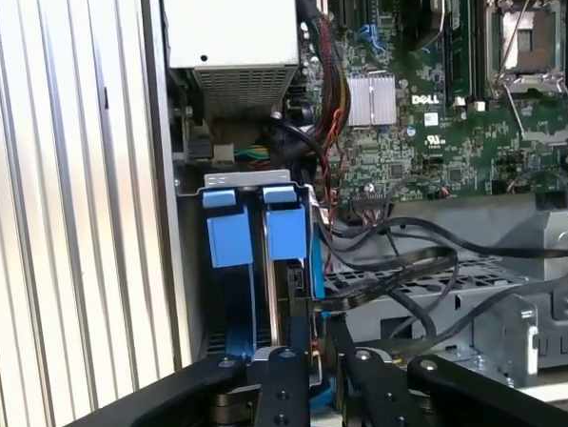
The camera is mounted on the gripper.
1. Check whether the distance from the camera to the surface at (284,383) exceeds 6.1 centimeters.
Yes
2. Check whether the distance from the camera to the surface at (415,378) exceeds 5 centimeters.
Yes
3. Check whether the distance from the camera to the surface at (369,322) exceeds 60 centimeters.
No
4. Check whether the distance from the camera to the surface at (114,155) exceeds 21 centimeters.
Yes
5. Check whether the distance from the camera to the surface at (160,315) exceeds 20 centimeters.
Yes
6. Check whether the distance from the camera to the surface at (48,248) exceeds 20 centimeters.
Yes
